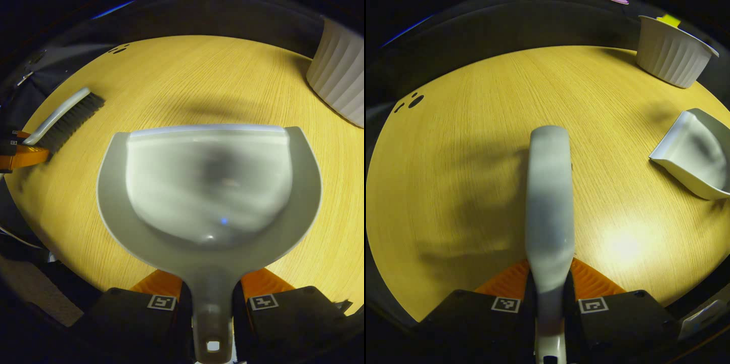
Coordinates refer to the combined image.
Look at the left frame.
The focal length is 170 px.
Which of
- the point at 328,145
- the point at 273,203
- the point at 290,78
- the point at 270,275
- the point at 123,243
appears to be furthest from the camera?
the point at 290,78

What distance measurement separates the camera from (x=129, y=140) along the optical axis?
0.179 m

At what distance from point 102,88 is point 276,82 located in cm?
37.9

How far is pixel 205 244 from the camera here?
0.137 meters

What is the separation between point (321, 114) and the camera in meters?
0.181

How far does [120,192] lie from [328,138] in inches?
12.04

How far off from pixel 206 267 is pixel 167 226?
0.060 meters

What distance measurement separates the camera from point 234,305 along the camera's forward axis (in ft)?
0.203

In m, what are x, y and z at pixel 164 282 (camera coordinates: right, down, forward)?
(-0.016, 0.078, 0.092)

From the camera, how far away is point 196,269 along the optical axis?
0.105 metres

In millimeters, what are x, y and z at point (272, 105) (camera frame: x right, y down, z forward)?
(136, -141, 201)

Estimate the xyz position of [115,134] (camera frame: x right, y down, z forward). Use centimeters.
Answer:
(-7.5, -5.8, 16.2)

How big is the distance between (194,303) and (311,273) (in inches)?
6.87

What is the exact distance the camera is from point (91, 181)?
214 mm

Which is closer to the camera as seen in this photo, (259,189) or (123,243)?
(123,243)

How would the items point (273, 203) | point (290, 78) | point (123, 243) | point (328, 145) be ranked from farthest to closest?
1. point (290, 78)
2. point (328, 145)
3. point (273, 203)
4. point (123, 243)

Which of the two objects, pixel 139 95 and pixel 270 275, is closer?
pixel 270 275

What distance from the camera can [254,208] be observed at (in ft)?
0.461

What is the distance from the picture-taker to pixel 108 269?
17.6 centimetres

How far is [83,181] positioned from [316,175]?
0.292m

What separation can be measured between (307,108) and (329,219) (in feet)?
0.703

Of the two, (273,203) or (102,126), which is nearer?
(273,203)

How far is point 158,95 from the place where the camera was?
241 mm
